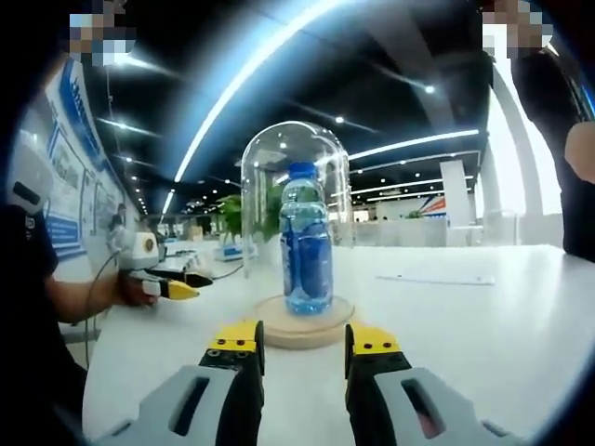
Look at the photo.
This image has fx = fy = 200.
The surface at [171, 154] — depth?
333.9 cm or so.
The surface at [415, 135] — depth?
313.4 cm or so.
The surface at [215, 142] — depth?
340.6 cm or so.
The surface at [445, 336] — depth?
15.5 cm or so.
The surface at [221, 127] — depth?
299.9 cm or so.
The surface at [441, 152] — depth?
366.7 cm or so.
